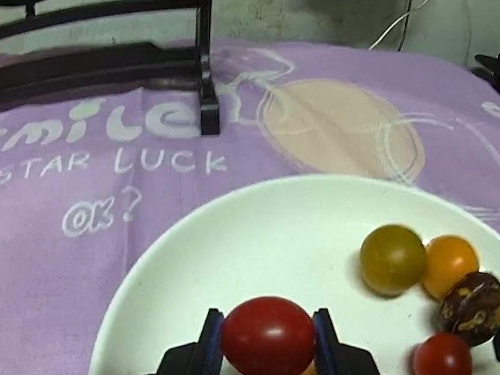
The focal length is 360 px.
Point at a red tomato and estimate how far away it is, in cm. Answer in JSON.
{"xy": [268, 345], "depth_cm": 10.4}
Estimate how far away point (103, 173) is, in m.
0.241
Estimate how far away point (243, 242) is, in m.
0.195
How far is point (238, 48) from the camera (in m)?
0.425
